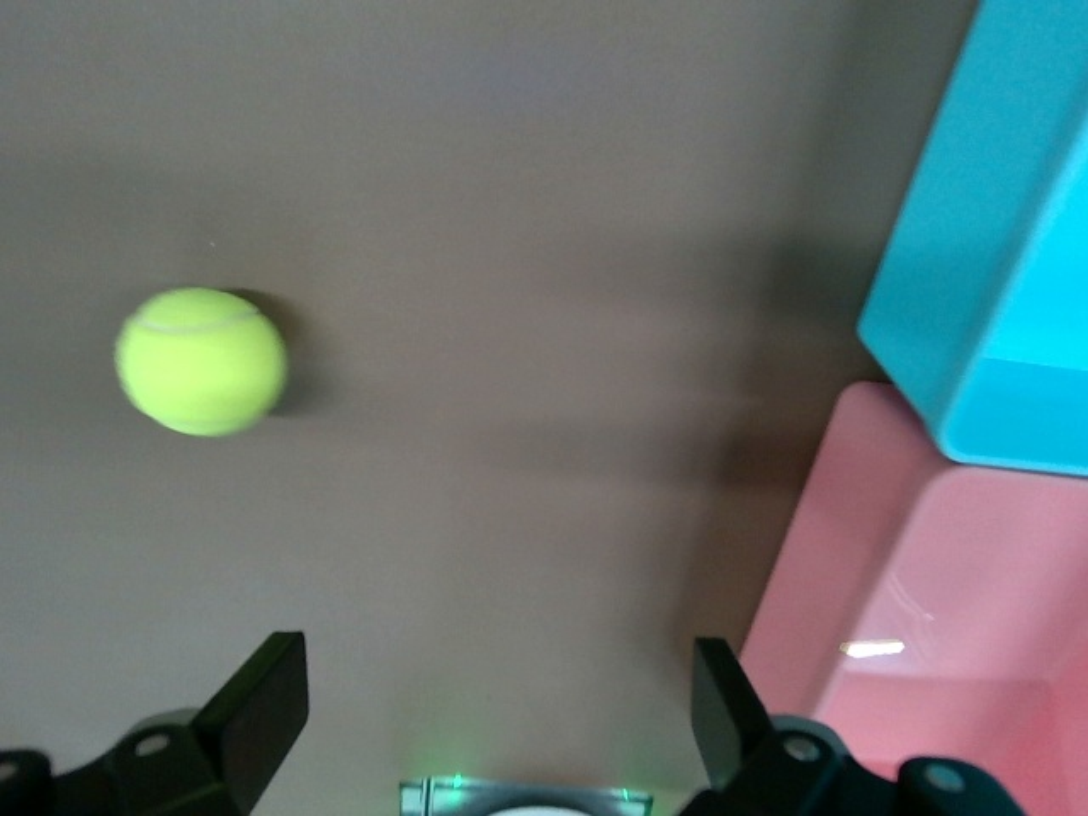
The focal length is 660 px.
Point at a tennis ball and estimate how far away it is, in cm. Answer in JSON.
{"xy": [198, 356], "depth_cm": 28.1}
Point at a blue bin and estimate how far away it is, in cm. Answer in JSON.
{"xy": [976, 310], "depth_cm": 23.3}
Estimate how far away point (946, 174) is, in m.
0.266
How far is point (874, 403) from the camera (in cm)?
31.0
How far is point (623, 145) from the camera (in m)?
0.288
